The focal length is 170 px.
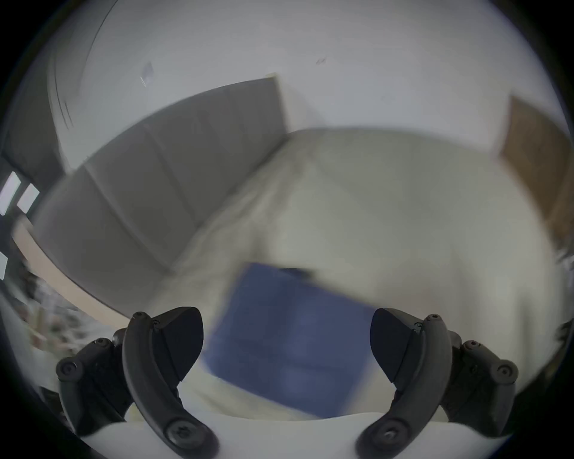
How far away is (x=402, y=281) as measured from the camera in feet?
0.87

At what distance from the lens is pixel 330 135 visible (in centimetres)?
85.2

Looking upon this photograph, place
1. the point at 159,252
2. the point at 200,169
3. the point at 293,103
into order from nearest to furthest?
the point at 159,252 < the point at 200,169 < the point at 293,103

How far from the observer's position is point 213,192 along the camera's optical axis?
1.651 ft

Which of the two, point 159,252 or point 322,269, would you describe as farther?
point 159,252

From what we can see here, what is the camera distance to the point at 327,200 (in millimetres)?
447

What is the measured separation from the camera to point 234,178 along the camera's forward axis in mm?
591

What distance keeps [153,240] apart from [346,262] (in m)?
0.44

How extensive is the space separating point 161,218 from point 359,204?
0.51 metres

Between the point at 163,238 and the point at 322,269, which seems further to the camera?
the point at 163,238

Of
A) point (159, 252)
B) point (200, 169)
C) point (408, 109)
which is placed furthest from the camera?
point (408, 109)

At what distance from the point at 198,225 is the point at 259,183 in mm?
255

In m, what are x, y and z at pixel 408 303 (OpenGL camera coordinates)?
(0.216, -0.131, -0.235)

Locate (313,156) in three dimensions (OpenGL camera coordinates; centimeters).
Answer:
(11.1, 31.0, -66.6)

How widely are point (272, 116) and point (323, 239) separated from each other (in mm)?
748

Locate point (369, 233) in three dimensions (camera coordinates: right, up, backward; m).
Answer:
(0.183, -0.007, -0.352)

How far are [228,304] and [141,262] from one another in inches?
9.56

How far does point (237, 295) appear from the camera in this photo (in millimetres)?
293

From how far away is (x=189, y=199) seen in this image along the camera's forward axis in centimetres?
42.2

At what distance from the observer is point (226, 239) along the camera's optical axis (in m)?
0.41

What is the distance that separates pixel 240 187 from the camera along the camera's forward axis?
1.921 ft

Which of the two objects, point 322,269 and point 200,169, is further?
point 200,169

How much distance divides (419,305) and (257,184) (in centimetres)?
57.3
